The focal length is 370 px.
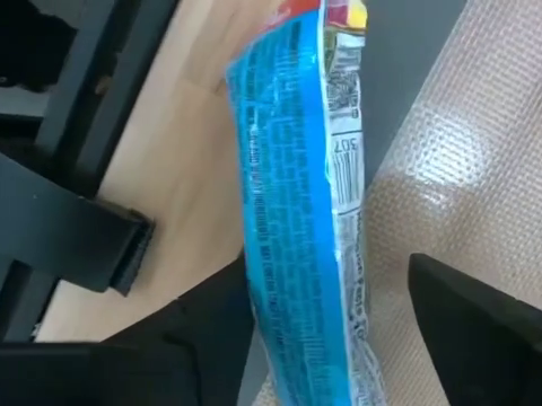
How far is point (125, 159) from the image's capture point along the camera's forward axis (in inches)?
4.46

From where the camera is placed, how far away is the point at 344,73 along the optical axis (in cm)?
8.6

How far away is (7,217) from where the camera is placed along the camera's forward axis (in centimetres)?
10.5

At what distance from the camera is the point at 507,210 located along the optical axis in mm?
109

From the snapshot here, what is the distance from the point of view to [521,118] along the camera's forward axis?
105 millimetres

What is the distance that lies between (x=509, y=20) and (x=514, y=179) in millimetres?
47

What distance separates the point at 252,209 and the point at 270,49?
0.127 feet

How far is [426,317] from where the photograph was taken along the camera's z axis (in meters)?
0.091

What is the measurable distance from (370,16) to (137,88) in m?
0.070

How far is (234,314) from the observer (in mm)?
81

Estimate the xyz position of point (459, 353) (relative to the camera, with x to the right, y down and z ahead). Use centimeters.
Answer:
(4.1, 3.3, 7.6)

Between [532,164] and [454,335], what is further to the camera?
[532,164]

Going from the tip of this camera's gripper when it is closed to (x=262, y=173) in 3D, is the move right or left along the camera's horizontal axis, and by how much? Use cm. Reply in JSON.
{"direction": "left", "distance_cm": 2.1}

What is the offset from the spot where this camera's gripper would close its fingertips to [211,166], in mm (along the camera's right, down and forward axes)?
(-36, -30, 4)

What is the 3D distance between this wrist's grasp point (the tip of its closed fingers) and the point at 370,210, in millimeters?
21

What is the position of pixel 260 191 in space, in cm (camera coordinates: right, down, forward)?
(-0.2, -0.3, 9.1)

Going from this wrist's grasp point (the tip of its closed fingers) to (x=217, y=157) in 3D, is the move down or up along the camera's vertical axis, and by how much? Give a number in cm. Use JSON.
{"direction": "up", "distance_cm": 3.3}

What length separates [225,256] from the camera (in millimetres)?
117

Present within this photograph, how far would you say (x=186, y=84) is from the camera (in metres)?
0.109

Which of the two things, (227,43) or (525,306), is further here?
(227,43)

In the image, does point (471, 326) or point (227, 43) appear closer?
point (471, 326)

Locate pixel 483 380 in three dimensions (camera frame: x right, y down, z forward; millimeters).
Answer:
(41, 34, 67)

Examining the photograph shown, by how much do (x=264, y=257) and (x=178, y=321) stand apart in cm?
3.2

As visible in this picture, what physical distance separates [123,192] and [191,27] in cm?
5.2

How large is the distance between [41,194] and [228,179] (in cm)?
5.0
